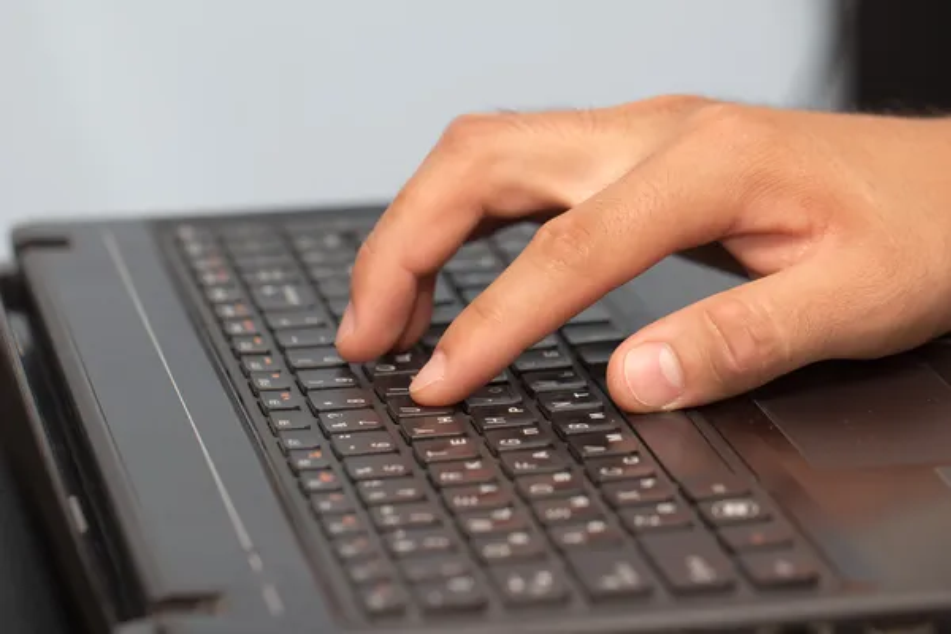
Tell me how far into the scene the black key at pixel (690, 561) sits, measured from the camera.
623 millimeters.
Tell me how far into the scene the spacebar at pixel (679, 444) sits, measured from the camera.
694 millimeters.
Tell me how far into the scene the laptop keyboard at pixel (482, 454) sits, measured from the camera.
687 millimeters.
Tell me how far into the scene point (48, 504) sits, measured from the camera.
660 millimeters.
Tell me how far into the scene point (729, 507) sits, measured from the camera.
652 millimeters.
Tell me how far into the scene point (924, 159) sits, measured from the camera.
789 millimeters.
